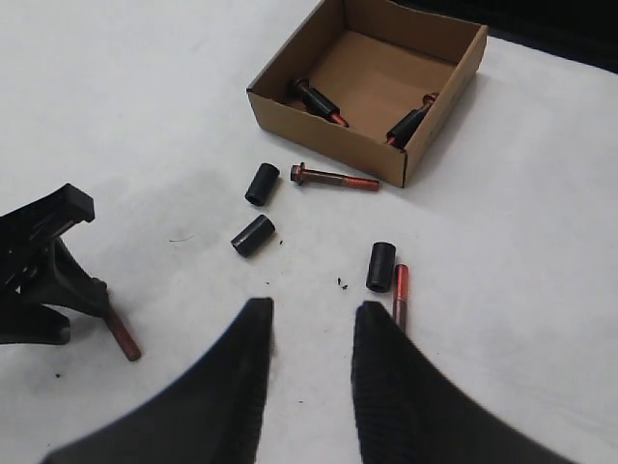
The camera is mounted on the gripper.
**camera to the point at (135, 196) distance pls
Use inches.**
About 16.5 inches.

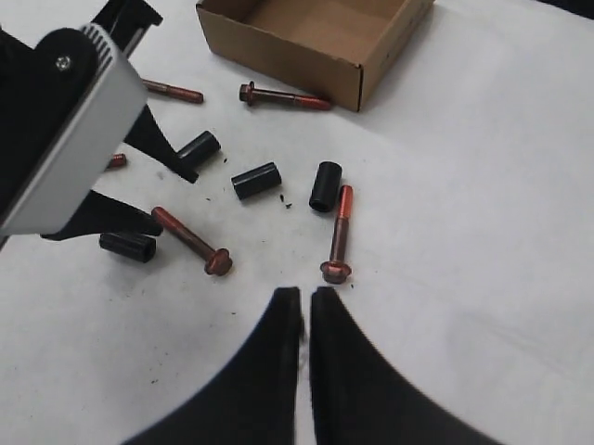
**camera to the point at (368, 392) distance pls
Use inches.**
About 2.7 inches.

